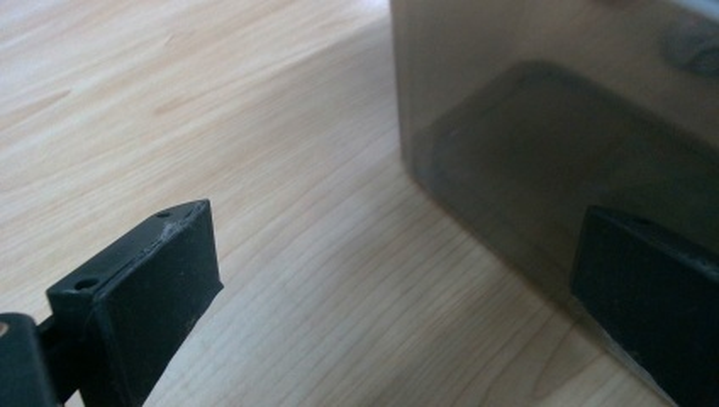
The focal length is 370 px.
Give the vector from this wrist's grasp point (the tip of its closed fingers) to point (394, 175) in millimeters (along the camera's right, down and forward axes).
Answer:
(7, -21, 67)

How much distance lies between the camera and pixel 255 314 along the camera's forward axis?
0.15 meters

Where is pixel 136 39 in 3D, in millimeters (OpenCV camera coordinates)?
(-150, -111, 246)

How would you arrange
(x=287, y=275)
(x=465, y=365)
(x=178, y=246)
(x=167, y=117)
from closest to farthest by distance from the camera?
1. (x=178, y=246)
2. (x=465, y=365)
3. (x=287, y=275)
4. (x=167, y=117)

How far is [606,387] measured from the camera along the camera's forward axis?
13.1 cm

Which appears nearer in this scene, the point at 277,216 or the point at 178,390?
the point at 178,390

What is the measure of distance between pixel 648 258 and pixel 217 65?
23.5 cm

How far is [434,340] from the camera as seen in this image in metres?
0.14

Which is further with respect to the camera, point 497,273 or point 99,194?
point 99,194

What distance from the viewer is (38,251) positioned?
0.553 ft

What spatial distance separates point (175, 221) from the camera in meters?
0.08

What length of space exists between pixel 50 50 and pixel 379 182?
24.4 cm

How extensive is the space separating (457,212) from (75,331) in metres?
0.14

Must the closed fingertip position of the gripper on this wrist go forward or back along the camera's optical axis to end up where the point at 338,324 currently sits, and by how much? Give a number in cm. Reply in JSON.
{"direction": "forward", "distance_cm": 3.0}

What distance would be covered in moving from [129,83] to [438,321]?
0.22 meters

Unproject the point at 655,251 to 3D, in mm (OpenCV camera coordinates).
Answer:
(56, 9, 69)

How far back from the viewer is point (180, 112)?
0.21 meters

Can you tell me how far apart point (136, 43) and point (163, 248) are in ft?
0.78

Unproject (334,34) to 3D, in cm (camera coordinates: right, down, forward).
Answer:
(-1.6, -11.0, 23.9)

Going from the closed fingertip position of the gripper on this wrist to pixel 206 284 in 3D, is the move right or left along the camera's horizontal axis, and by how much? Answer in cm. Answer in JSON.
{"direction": "left", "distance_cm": 4.5}

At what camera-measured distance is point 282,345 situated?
0.466 feet

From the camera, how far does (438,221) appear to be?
0.17m

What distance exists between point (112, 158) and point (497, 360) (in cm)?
20.9

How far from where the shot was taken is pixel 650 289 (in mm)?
71

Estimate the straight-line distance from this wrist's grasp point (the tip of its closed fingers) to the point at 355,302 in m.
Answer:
0.05

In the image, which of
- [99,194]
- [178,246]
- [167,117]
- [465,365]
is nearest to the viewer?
[178,246]

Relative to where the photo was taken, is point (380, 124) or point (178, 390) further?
point (380, 124)
